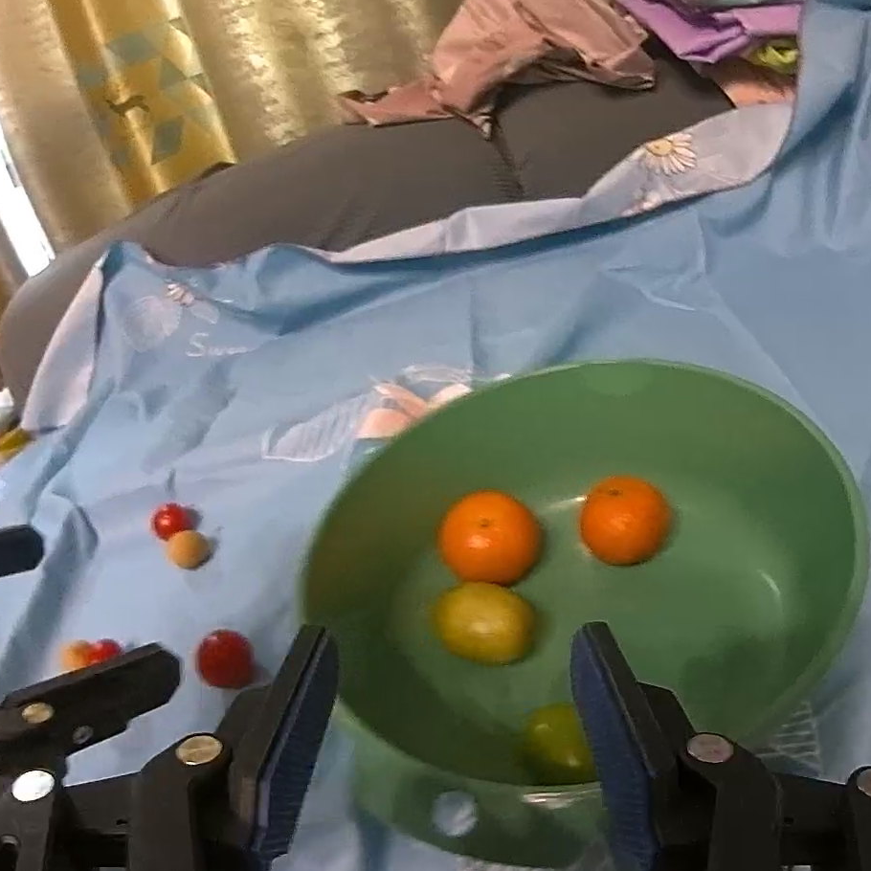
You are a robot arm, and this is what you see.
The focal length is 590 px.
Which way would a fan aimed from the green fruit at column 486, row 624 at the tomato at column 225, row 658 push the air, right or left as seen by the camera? left
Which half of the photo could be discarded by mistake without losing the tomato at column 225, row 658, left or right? right
